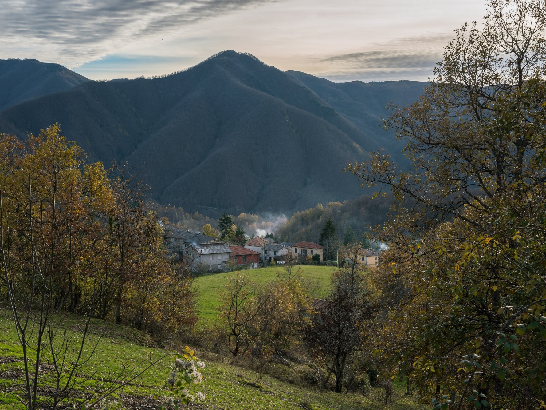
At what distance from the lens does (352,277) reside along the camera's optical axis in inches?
1385

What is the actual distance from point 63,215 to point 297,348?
3084cm

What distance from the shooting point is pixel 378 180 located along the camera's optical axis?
12366mm

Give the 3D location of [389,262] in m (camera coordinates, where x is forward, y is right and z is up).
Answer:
(11.48, 3.45, -1.70)

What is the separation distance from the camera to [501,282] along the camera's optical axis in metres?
6.24

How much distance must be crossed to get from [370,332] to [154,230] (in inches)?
695

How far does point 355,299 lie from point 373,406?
652 cm

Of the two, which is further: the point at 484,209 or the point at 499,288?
the point at 484,209

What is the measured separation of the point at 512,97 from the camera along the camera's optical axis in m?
9.06

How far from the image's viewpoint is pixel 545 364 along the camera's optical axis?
13.9 feet

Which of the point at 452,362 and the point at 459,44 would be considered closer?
the point at 452,362

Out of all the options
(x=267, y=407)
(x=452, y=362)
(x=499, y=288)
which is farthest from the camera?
(x=267, y=407)

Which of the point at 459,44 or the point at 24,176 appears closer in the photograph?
the point at 459,44

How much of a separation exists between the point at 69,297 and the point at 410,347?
97.0ft

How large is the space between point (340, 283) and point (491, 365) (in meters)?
37.2

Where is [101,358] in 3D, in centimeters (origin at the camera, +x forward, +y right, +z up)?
(1549, -708, -633)

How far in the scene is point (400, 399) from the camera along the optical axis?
3138cm

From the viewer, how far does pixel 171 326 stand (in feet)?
93.1

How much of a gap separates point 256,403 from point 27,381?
1247 cm

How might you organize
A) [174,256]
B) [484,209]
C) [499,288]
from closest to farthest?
[499,288] → [484,209] → [174,256]

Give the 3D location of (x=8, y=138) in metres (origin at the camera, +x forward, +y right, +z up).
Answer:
(34.17, -24.21, 6.07)

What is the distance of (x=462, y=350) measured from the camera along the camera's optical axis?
7.42 meters

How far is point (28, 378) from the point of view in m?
4.00
